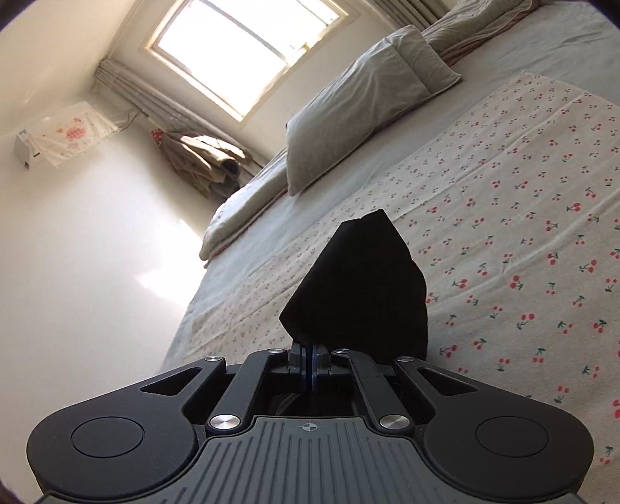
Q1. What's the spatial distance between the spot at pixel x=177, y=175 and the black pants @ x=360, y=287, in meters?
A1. Around 2.745 m.

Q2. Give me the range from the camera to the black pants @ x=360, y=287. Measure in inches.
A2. Around 6.1 in.

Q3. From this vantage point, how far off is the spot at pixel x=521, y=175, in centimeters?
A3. Around 28.1 cm.

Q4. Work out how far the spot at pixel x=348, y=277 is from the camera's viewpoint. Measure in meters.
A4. Around 0.156 m.

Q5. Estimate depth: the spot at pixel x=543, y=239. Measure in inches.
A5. Around 8.6 in.

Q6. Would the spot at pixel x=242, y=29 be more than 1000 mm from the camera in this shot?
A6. Yes.

